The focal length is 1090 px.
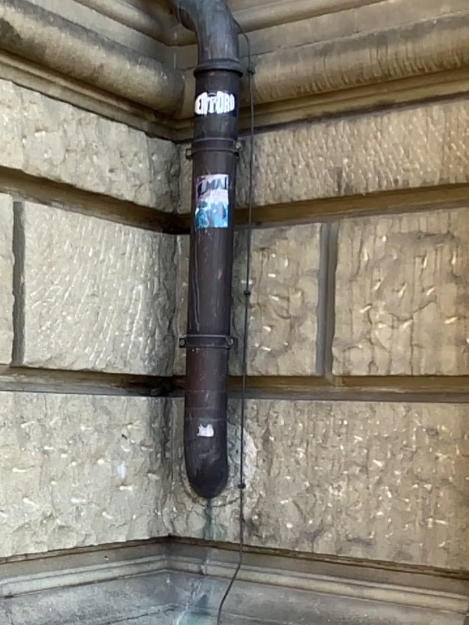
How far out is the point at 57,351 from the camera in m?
3.01

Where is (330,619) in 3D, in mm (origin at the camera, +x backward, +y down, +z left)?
(-2983, 850, -270)

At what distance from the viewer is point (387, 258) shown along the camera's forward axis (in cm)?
308

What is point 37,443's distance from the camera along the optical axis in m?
2.92

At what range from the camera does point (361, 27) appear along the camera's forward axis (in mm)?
3247

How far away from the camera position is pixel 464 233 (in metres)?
2.96

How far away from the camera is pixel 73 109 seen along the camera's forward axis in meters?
3.13

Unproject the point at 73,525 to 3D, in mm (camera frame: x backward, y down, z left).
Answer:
(-3026, 605, 455)

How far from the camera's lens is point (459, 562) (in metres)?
2.89

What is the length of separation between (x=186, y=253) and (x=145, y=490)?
2.43 feet

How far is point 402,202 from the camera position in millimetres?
3074

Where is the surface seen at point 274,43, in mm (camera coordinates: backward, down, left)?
(-3402, -803, -115)

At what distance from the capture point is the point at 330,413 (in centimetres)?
311
